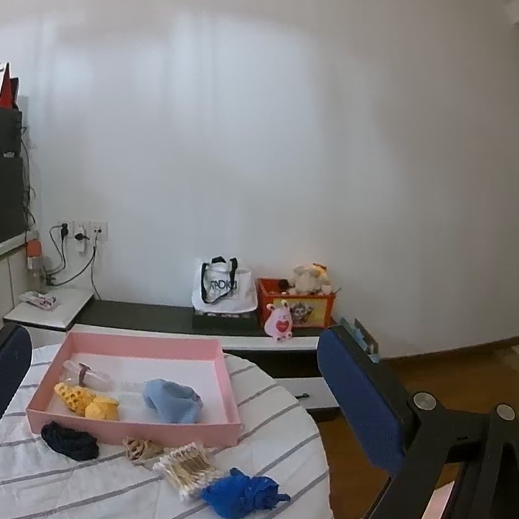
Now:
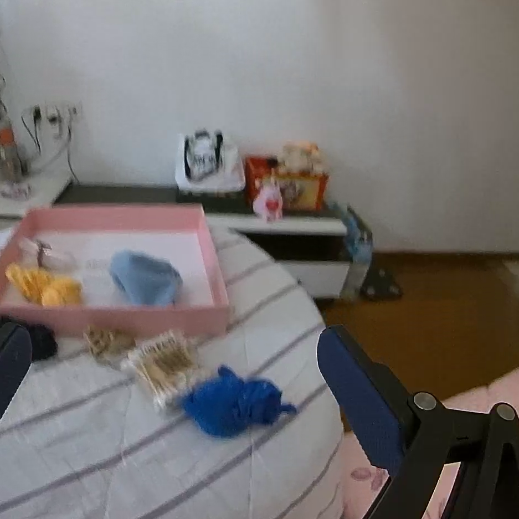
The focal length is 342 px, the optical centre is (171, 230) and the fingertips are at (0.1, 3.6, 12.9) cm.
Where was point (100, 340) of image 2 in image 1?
[137, 448]
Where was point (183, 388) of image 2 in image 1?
[202, 483]
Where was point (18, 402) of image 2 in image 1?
[67, 491]
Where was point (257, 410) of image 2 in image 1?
[259, 498]
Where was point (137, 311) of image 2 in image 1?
[167, 427]
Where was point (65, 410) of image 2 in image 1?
[107, 498]
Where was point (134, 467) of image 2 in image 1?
out of view
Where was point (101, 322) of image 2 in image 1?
[137, 434]
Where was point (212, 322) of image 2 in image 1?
[226, 436]
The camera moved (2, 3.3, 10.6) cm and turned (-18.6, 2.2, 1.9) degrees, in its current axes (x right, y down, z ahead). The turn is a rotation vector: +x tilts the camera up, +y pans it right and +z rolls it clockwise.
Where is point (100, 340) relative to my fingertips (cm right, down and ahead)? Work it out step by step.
Same point in image 1: (137, 448)
Lens distortion: large, but it mostly cancels out here
With the camera's turn undone = (137, 448) rotated by (18.6, -2.2, -1.9) degrees = (134, 316)
Disparity in x = 134 - 100 = 34 px
Pixels from centre = 134 - 171 = -37 px
Depth = (focal length * move right - pixels from centre * move ahead) / disparity = (342 * 2 - (-37) * 10.6) / 34 = (684 - (-392.2)) / 34 = 1076.2 / 34 = 31.7 cm
Right of the camera: about -7.0 cm
Down from the camera: about 10.8 cm
Offset = (right, down, depth) - fingertips = (-7.0, 10.8, 31.7) - (0.1, 3.6, 12.9) = (-7.1, 7.2, 18.8) cm
Would the fingertips close on that exact spot? no
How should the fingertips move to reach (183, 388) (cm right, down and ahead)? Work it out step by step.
Same point in image 1: (202, 483)
Lens distortion: too large to triangulate
Depth: about 27.8 cm
Right of the camera: about 1.0 cm
Down from the camera: about 13.9 cm
Offset = (right, down, depth) - fingertips = (1.0, 13.9, 27.8) - (0.1, 3.6, 12.9) = (0.9, 10.3, 14.9) cm
Would the fingertips close on that exact spot? no
